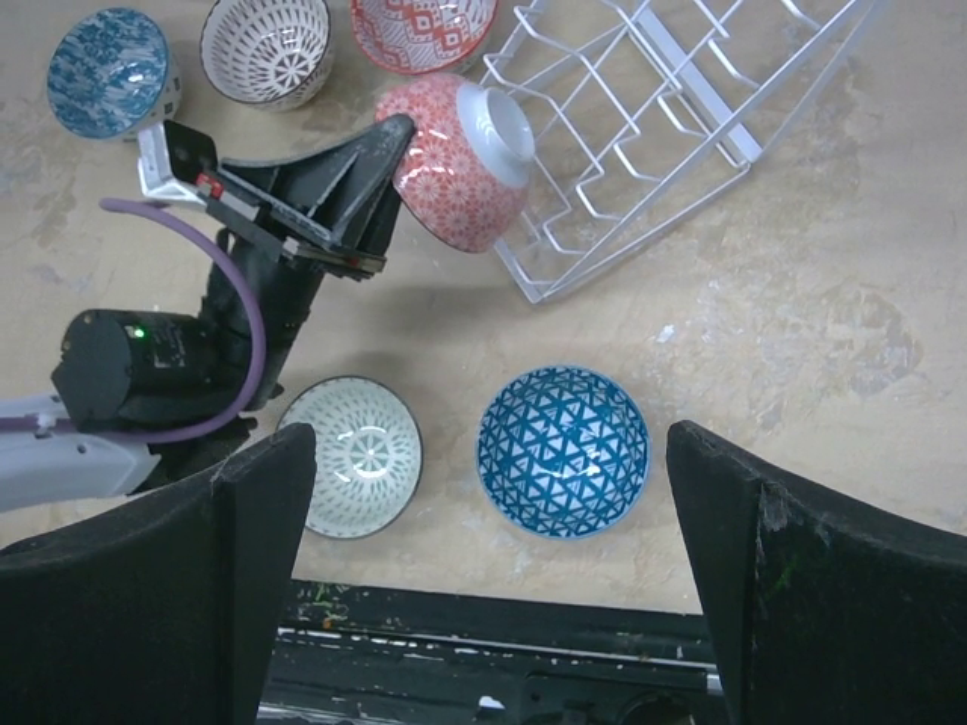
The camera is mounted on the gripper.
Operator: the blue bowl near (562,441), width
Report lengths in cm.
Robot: The blue bowl near (562,441) measures 12 cm across.
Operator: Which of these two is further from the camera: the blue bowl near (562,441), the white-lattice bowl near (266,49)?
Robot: Of the blue bowl near (562,441) and the white-lattice bowl near (266,49), the camera is farther from the white-lattice bowl.
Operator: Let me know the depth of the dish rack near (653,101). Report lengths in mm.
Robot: Along the camera's viewing axis, the dish rack near (653,101) is 472 mm out.
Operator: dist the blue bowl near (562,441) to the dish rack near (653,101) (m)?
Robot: The blue bowl near (562,441) and the dish rack near (653,101) are 0.28 m apart.
